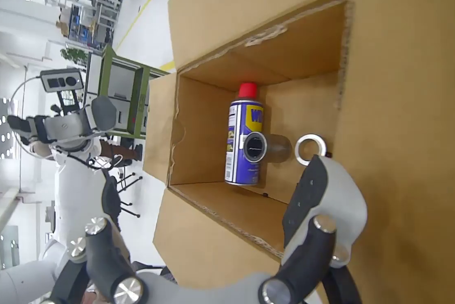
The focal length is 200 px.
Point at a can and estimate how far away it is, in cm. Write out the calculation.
Position in the image: (246, 113)
Edges: (241, 185), (247, 99)
Size in pixels = sqrt((247 - 241)**2 + (185 - 99)**2) = 86 px
True size ~ 15.6 cm
Distance from the camera = focal length * true size / size in pixels = 200 * 15.6 / 86 = 36.3 cm
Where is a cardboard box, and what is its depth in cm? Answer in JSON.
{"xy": [373, 67], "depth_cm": 12.1}
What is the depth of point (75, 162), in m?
0.430
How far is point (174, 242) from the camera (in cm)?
33.8
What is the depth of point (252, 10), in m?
0.197
